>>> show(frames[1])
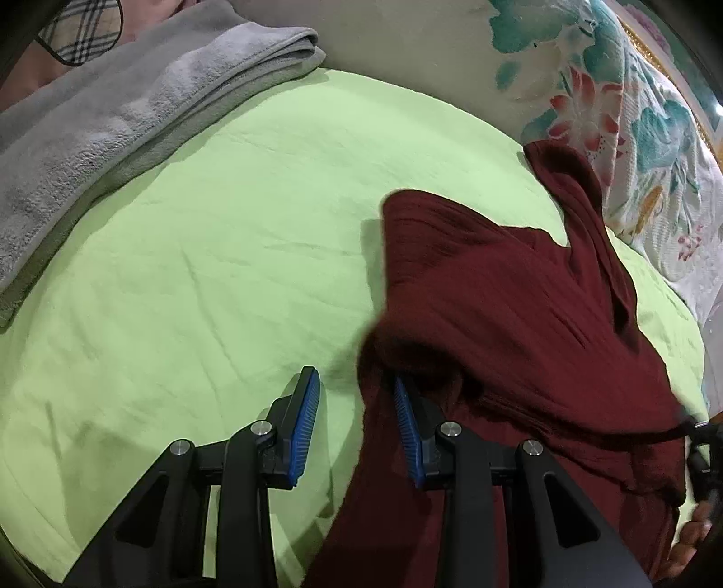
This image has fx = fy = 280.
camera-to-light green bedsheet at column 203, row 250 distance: 142 millimetres.
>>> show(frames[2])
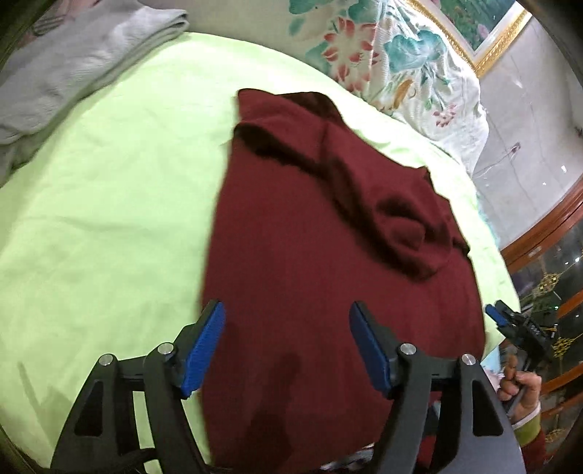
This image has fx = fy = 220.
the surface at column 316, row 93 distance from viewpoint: 321 millimetres.
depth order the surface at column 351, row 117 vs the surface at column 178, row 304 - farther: The surface at column 351, row 117.
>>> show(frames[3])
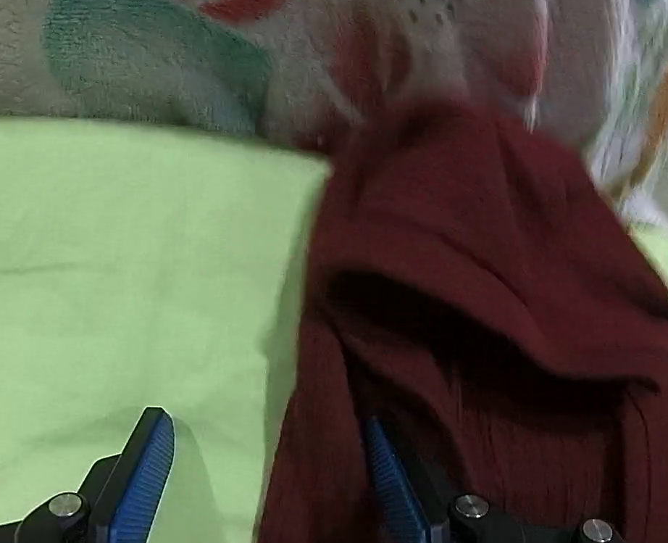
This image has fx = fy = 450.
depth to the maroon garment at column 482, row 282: 132 millimetres.
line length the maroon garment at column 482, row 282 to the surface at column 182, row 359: 90 millimetres.
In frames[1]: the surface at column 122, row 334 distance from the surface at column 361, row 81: 375 millimetres.
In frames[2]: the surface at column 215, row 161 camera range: 202 millimetres.
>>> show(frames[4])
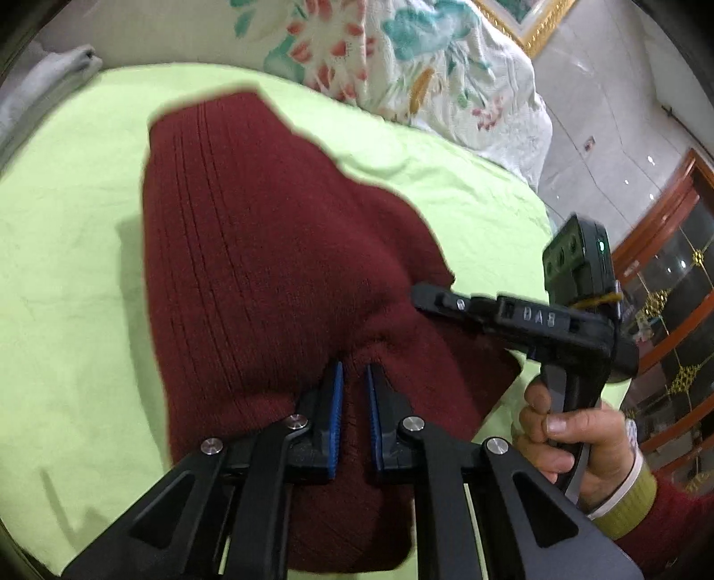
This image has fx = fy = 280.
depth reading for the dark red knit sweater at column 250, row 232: 102 millimetres.
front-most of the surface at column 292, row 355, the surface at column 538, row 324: The surface at column 292, row 355.
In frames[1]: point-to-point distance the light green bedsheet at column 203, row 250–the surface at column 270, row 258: 41 millimetres.
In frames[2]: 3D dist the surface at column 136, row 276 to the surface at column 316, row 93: 374 millimetres.
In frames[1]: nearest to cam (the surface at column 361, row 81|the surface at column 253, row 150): The surface at column 253, row 150.
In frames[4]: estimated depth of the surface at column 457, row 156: 542 millimetres.
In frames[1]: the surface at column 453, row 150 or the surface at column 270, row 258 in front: The surface at column 270, row 258.
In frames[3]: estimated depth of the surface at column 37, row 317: 100 millimetres.
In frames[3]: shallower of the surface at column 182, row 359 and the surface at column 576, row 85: The surface at column 182, row 359.
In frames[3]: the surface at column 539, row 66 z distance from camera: 137 millimetres.
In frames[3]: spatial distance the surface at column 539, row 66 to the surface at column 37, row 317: 180 millimetres.
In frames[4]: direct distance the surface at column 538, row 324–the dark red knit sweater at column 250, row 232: 142 millimetres.
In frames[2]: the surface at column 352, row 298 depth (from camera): 183 millimetres.
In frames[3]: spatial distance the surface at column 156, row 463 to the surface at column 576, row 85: 189 millimetres.
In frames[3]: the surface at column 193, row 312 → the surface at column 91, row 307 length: 29 millimetres.
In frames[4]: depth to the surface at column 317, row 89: 396 millimetres.
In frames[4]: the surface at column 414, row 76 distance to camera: 417 millimetres.
